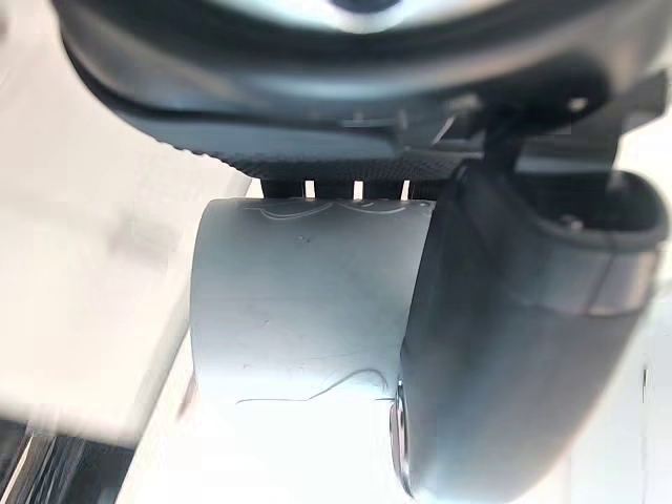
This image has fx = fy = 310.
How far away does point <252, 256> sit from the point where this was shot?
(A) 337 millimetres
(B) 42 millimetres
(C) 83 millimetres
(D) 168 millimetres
(C) 83 millimetres
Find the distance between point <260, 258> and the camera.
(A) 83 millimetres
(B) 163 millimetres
(A) 83 millimetres
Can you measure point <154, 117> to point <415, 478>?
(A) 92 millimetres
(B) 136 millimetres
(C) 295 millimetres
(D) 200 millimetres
(A) 92 millimetres
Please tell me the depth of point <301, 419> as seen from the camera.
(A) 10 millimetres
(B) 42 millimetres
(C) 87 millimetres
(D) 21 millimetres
(C) 87 millimetres
